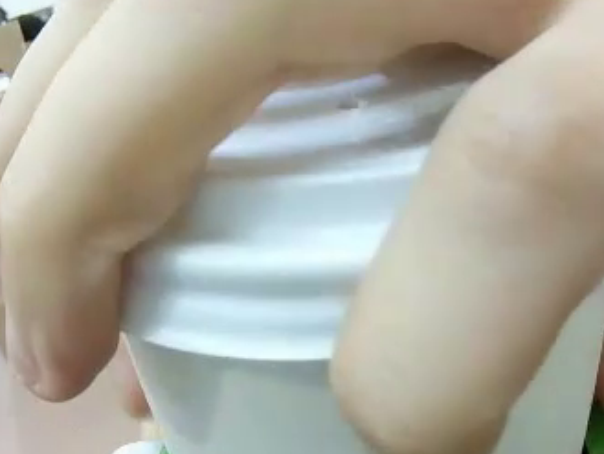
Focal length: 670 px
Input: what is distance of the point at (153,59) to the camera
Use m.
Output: ~0.076 m
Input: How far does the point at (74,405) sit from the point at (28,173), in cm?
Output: ~35.8 cm
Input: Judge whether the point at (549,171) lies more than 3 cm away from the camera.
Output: Yes
